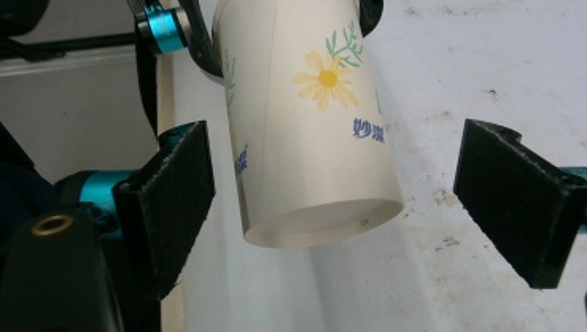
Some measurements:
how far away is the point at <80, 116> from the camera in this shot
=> 44.8 in
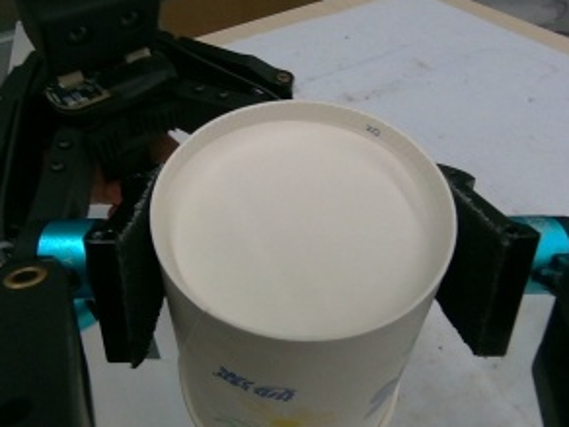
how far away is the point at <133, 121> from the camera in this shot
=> 6.4 in
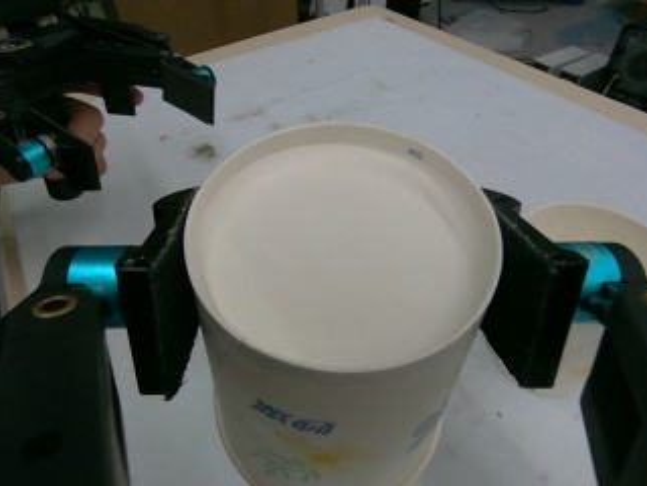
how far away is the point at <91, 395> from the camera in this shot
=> 2.0 in
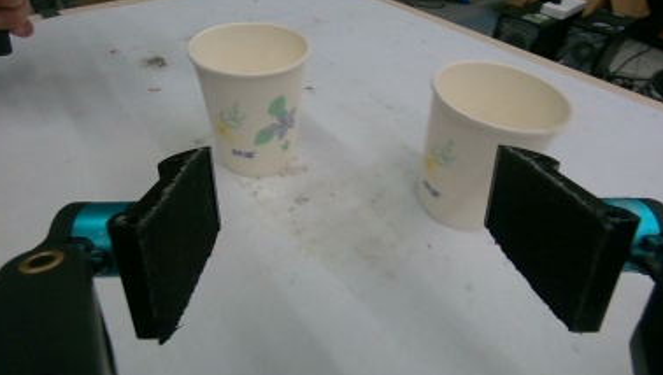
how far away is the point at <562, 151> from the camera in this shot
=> 12.1 in
